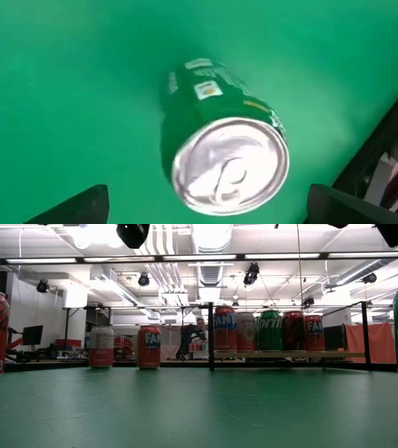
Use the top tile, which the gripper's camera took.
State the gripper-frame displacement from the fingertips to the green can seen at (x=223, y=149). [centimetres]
0.7 centimetres right, 0.5 centimetres up, 3.9 centimetres forward.
